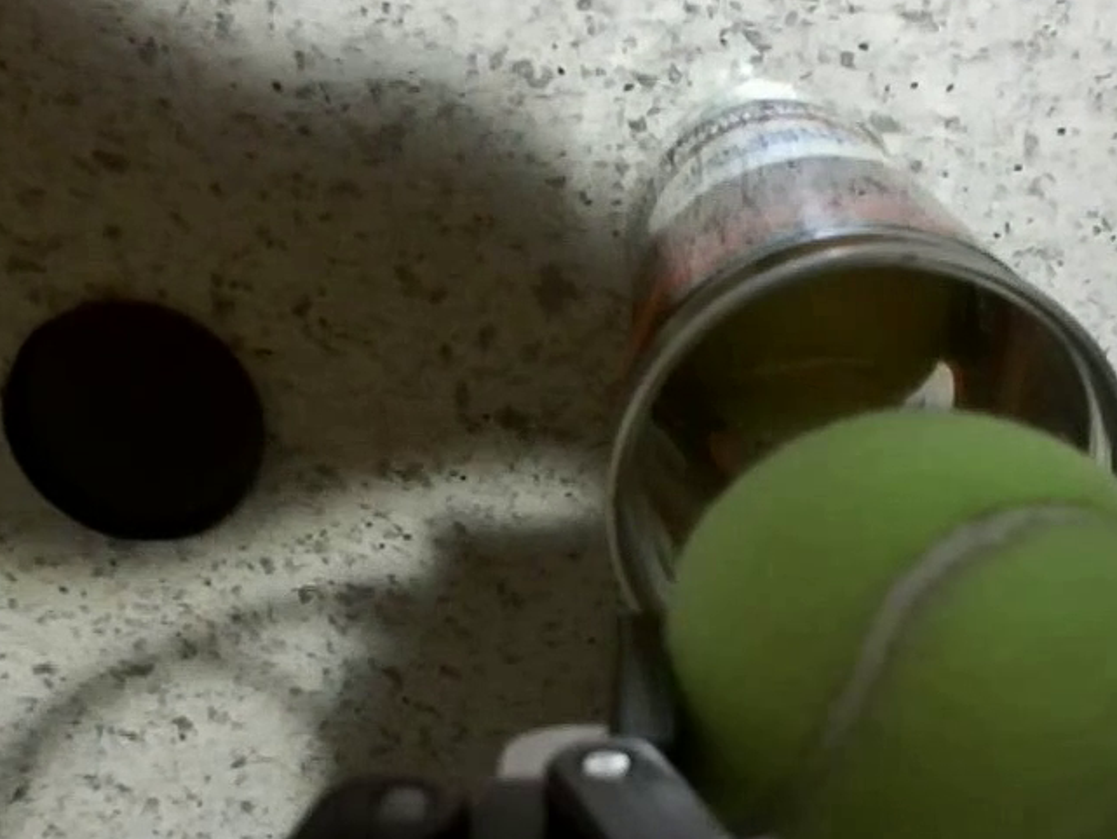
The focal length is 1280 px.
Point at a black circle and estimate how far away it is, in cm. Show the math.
Location: (129, 396)
Edges: (4, 419), (262, 419)
Size in the image = 262 - 4 = 258 px
Actual size: about 7.8 cm
Distance from the camera = focal length * actual size / size in the image = 1280 * 7.8 / 258 = 38.7 cm
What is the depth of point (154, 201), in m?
0.38
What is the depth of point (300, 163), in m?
0.38
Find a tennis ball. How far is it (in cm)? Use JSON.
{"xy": [934, 628], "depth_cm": 13.3}
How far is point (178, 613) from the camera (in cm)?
43.3
